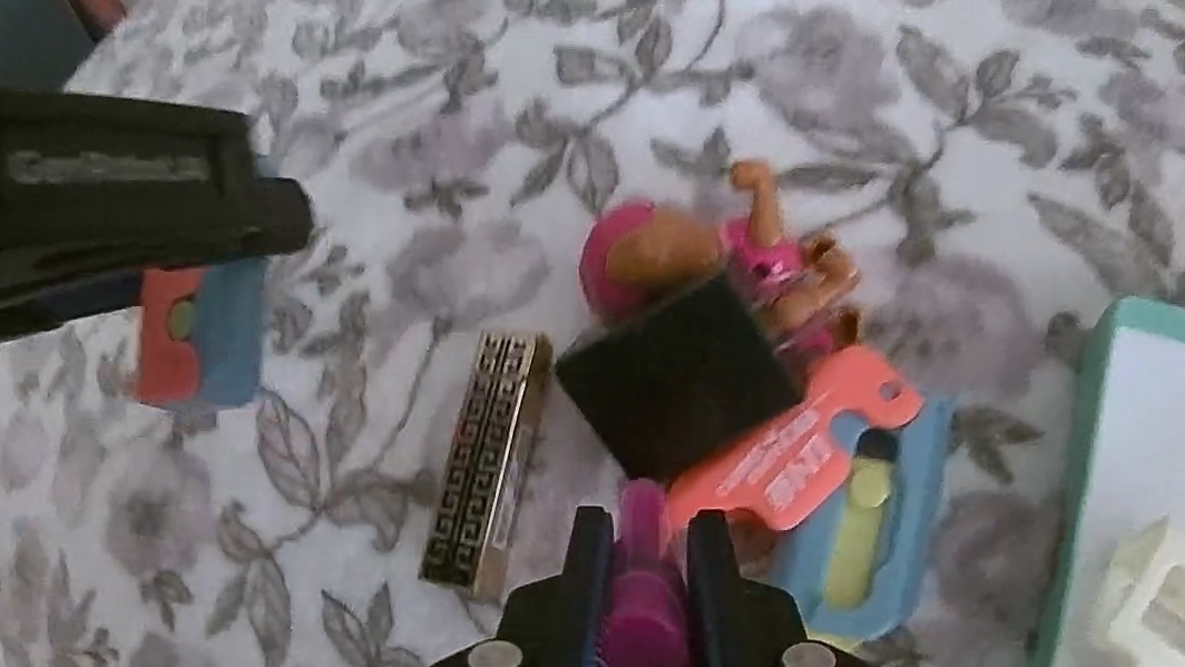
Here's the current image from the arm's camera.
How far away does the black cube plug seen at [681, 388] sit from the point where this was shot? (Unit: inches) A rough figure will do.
About 6 in
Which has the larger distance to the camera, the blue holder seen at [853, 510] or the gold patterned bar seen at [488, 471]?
The gold patterned bar
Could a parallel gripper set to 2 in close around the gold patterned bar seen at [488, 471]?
Yes
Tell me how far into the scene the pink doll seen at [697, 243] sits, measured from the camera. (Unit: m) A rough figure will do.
About 0.18 m
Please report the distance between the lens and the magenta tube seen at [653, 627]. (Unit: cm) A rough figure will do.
About 8 cm
